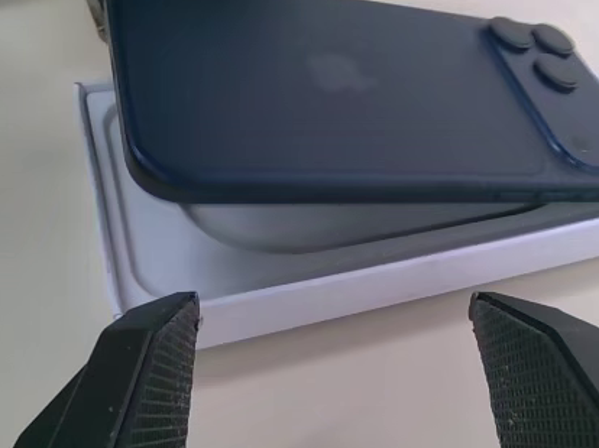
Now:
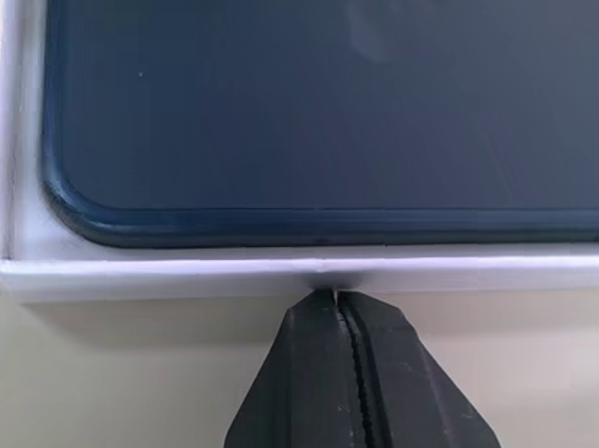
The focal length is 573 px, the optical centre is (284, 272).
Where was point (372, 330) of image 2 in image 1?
on the gripper
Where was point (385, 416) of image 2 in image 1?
on the gripper
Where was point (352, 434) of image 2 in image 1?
on the gripper
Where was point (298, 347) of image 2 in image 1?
on the gripper
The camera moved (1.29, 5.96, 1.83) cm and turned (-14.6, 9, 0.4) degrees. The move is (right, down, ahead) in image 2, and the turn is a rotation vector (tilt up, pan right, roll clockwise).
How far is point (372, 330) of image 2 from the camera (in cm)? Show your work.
In image 1: it moves with the camera, so can't triangulate
Depth by eye ≈ 7.7 cm
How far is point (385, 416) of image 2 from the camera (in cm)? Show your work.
In image 1: it moves with the camera, so can't triangulate
Depth by eye ≈ 6.3 cm
